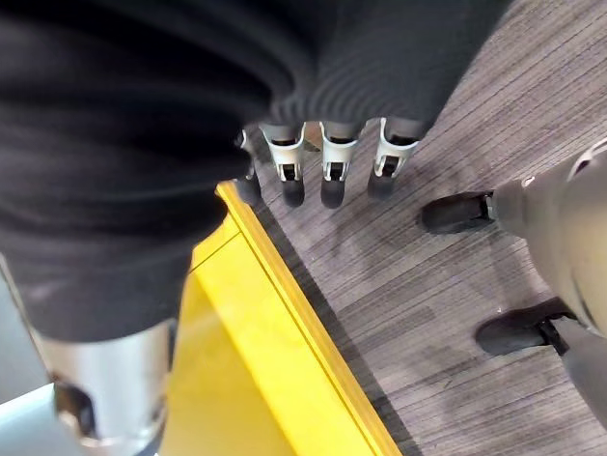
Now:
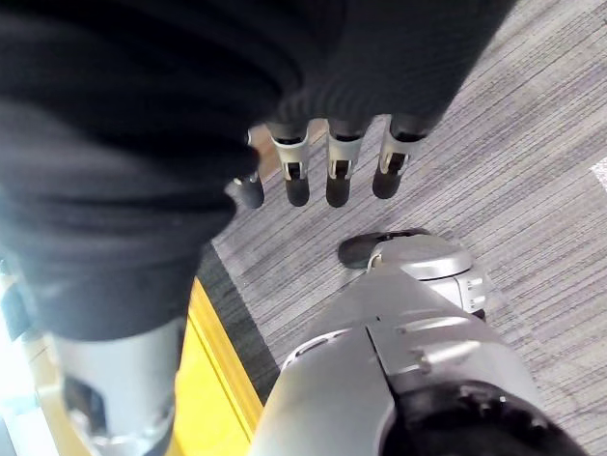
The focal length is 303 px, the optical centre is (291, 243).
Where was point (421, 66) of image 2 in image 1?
on the gripper
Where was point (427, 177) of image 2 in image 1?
[532, 138]
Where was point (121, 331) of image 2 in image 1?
on the gripper
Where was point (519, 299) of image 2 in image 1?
out of view
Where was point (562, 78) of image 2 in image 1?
out of view
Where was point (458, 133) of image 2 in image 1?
[571, 86]
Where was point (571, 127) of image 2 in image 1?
out of view
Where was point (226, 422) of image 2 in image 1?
[334, 407]
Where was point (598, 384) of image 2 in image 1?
out of view
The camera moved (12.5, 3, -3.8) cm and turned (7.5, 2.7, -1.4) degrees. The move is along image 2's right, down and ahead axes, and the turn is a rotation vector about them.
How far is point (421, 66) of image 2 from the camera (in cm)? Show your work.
Same point in image 1: it moves with the camera, so can't triangulate
Depth by eye: about 7.8 cm
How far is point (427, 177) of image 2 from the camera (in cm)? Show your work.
Same point in image 1: (532, 138)
Lens distortion: small
Corrected for the turn = (532, 138) rotated by (-7.5, -2.7, 1.4) degrees = (504, 189)
Parallax in x = 504 - 427 = 77 px
Pixels from centre = 504 - 291 = 213 px
Depth = (focal length * move right - pixels from centre * move ahead) / parallax = (303 * 12.5 - 213 * (-3.8)) / 77 = (3787.5 - (-809.4)) / 77 = 4596.9 / 77 = 59.7 cm
